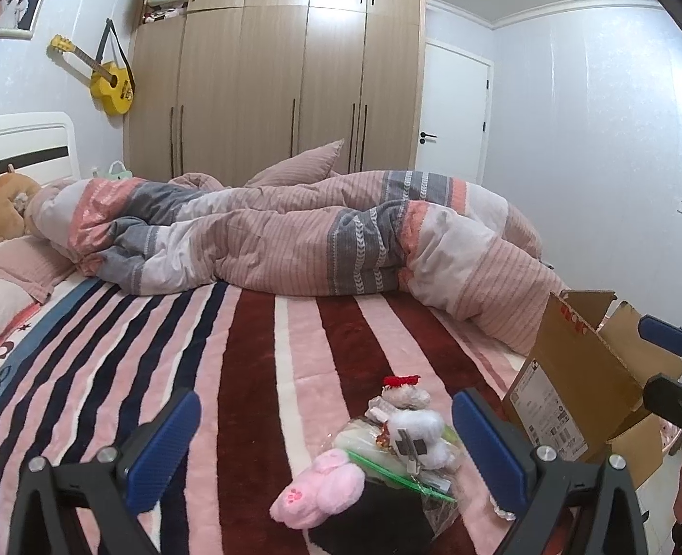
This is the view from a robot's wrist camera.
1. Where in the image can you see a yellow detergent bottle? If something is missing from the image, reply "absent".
absent
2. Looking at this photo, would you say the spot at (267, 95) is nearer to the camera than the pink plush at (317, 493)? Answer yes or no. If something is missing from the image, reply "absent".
no
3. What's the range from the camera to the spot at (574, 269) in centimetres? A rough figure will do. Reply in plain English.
In this image, the depth of the spot at (574, 269) is roughly 174 centimetres.
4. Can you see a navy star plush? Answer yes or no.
no
